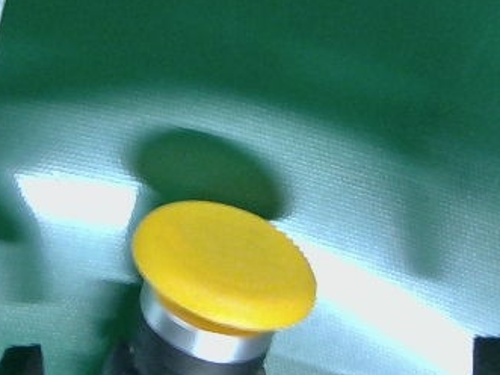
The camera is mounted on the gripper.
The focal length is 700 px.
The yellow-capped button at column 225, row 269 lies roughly 3 cm from the fingertips.
